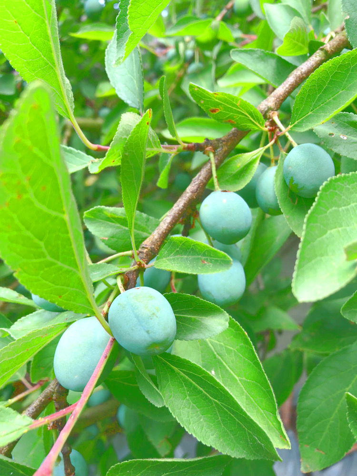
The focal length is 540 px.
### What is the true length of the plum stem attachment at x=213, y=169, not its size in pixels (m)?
Around 0.02 m, longest side.

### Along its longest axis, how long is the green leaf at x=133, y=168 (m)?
Roughly 0.05 m at its longest.

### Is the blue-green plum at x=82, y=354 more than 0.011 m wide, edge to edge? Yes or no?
yes

